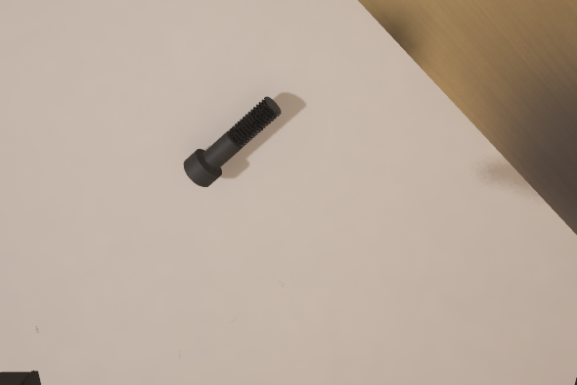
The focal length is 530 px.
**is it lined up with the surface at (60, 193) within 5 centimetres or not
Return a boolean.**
False

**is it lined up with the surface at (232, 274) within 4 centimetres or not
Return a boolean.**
False

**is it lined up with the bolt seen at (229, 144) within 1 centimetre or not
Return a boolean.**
False

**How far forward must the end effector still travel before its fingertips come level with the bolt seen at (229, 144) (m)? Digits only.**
0.096

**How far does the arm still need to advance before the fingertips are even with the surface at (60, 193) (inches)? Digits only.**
4.2

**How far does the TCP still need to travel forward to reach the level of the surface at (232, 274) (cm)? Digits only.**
10.8

